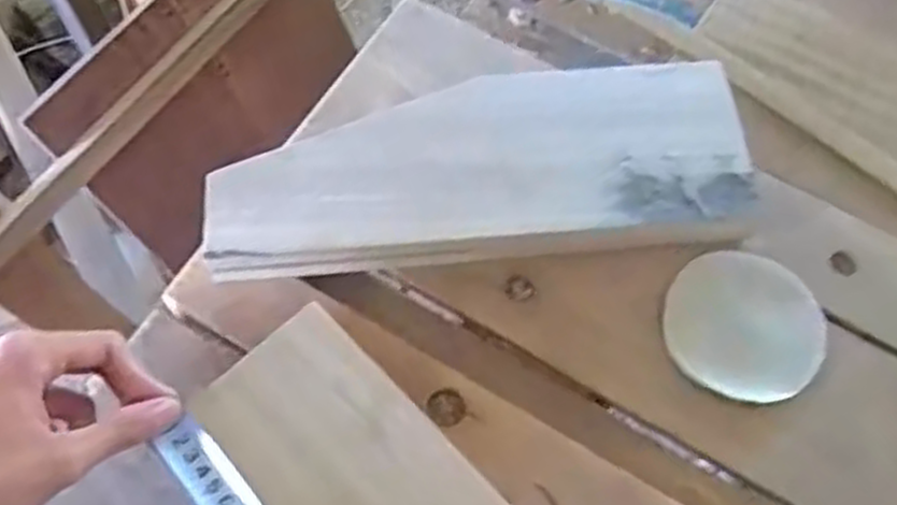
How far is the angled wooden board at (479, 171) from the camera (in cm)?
53.0
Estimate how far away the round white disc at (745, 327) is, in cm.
50.1
